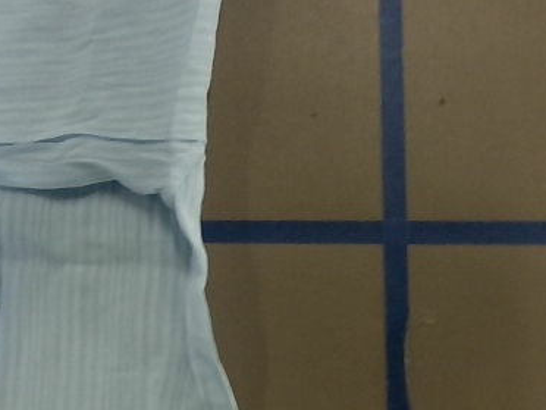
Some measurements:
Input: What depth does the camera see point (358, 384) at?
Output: ~0.277 metres
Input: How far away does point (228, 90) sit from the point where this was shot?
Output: ~0.301 metres
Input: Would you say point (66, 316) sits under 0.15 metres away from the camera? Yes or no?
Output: no
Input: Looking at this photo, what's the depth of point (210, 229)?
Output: ~0.289 metres
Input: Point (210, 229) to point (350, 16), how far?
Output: ~0.113 metres
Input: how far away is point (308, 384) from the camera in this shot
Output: ~0.277 metres
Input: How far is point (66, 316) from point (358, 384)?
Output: ~0.125 metres
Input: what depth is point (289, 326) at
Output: ~0.281 metres
